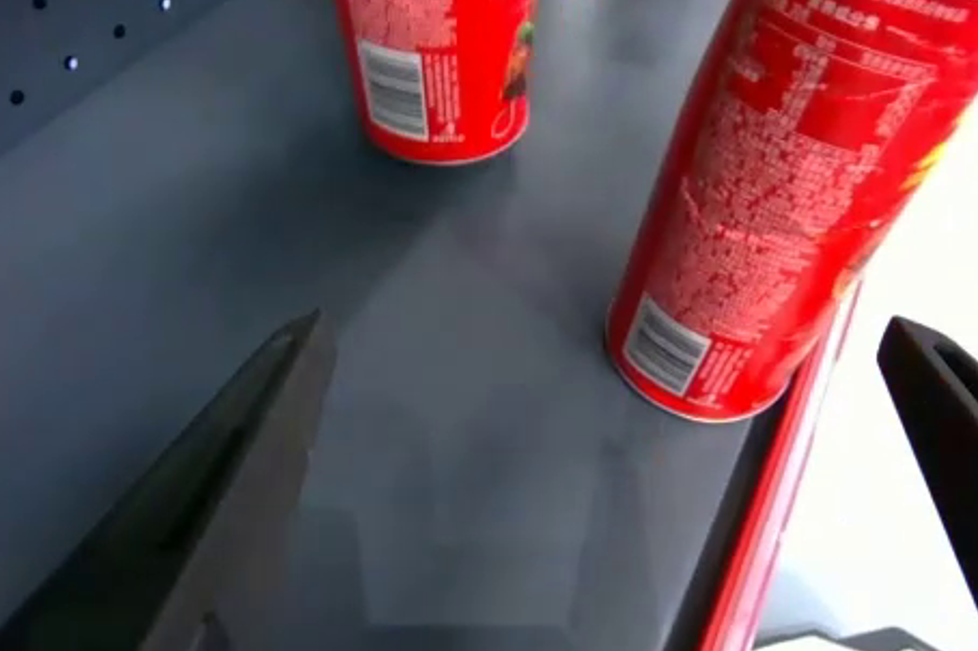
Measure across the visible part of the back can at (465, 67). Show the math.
Real size ≈ 5.9 cm
Edge pixels: (352, 67), (528, 67)
Size in pixels = 528 − 352 = 176 px
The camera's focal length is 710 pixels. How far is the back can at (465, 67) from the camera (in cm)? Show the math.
Distance from the camera = focal length × real size ÷ size in pixels = 710 × 5.9 ÷ 176 = 23.8 cm
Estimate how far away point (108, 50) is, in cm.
28.0
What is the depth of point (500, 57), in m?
0.230
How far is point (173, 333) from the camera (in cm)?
22.8
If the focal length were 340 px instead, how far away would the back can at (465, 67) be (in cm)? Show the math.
Distance from the camera = focal length × real size ÷ size in pixels = 340 × 5.9 ÷ 176 = 11.4 cm
